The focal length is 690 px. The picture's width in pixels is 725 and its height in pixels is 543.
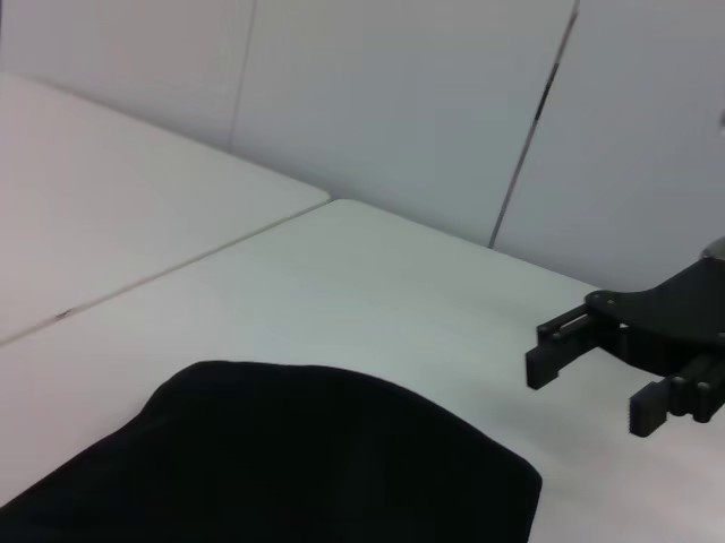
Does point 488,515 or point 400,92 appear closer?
point 488,515

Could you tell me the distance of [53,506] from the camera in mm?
321

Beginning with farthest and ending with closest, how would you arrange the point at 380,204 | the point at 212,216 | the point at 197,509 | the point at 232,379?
the point at 380,204 → the point at 212,216 → the point at 232,379 → the point at 197,509

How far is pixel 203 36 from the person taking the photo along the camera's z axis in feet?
2.915

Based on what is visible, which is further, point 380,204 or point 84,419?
point 380,204

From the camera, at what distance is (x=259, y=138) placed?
907mm

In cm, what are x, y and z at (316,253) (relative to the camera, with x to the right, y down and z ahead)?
(-3.8, -2.2, 68.1)

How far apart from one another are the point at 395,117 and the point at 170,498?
0.596 m

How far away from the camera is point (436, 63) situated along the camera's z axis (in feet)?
2.629

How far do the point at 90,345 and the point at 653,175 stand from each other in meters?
0.606

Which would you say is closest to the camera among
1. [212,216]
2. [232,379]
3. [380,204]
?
[232,379]

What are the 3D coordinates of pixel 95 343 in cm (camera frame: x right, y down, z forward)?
(-16.8, 4.4, 45.2)

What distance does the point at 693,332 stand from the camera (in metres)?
0.353

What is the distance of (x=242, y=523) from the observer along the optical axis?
34.0 cm

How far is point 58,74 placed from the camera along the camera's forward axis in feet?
3.197

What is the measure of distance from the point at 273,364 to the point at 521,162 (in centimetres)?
45.9

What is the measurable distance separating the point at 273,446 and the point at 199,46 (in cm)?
65.3

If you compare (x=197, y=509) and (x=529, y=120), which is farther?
(x=529, y=120)

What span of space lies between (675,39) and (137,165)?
1.934 feet

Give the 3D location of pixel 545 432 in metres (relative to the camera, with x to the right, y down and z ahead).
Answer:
(0.133, 0.110, 0.485)

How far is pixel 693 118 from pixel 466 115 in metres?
0.239

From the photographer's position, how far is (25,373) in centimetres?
40.7

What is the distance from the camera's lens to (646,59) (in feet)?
2.388
